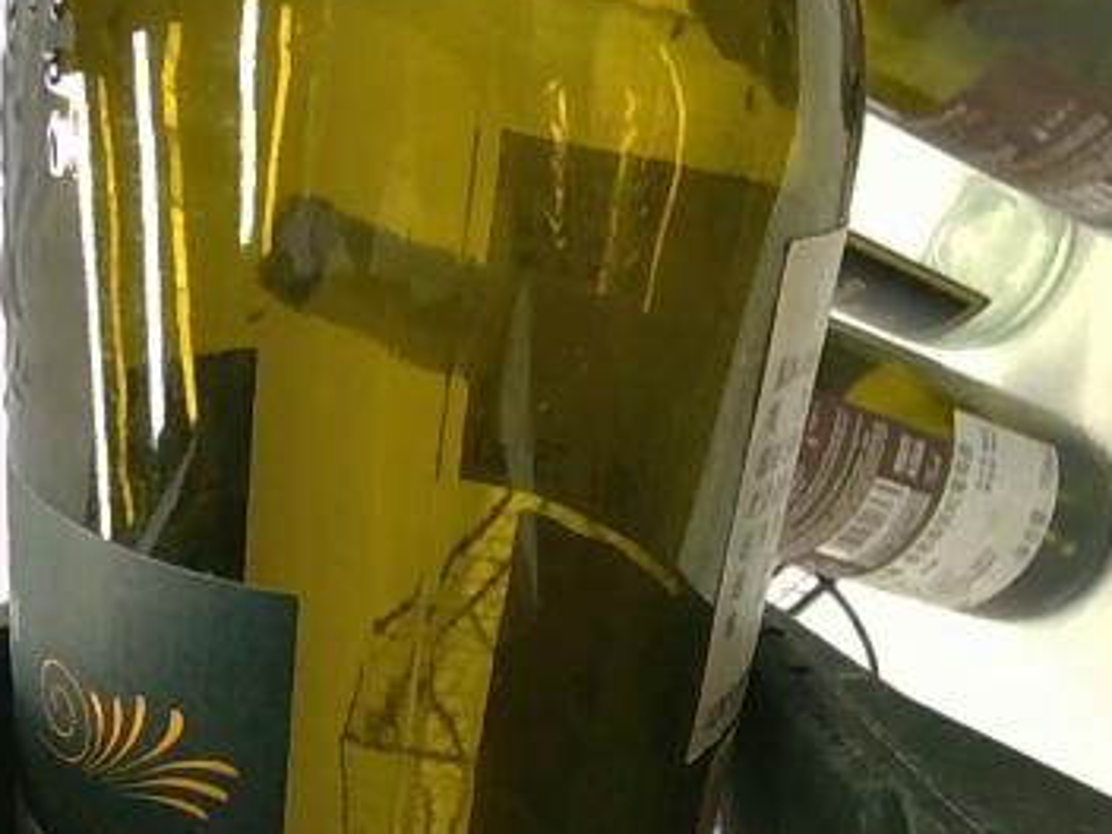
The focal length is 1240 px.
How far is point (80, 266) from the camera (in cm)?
8.9
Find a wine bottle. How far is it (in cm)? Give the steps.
Location: (946, 494)
Endpoints: (933, 600), (988, 390)
Size in pixels = sqrt((988 - 933)^2 + (600 - 390)^2) = 217 px
Real size ≈ 6.7 cm
Distance from the camera = focal length * real size / size in pixels = 1240 * 6.7 / 217 = 38.3 cm
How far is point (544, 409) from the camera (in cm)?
8.8
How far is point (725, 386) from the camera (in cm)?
9.6
